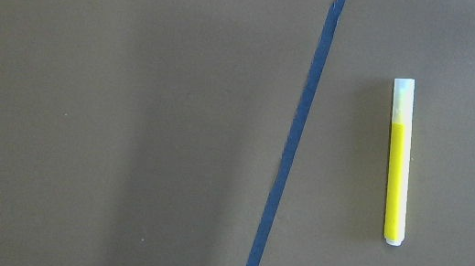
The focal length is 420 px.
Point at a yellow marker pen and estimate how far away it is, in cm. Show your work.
Pixel: (404, 96)
Opposite edges: (393, 245), (404, 78)
Span in the image = sqrt((404 - 393)**2 + (245 - 78)**2) = 167 px
True span ~ 13.4 cm
Depth = focal length * true span / span in the image = 420 * 13.4 / 167 = 33.7 cm
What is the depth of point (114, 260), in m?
0.353
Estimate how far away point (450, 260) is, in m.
0.345
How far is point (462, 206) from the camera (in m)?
0.343
